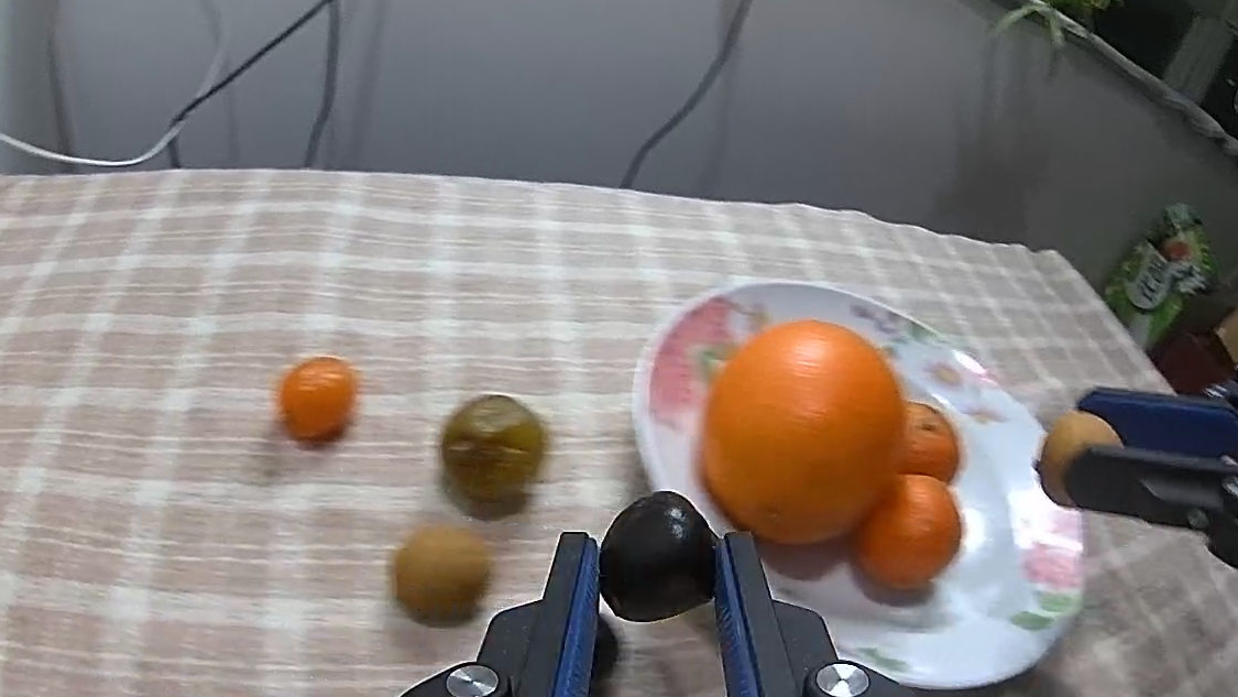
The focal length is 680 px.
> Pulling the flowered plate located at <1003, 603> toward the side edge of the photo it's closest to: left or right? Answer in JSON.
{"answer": "right"}
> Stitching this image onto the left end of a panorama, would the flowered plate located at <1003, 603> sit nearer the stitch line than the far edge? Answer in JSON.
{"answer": "yes"}
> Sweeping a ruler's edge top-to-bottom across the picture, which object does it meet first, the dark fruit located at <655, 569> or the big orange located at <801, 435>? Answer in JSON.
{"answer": "the big orange"}
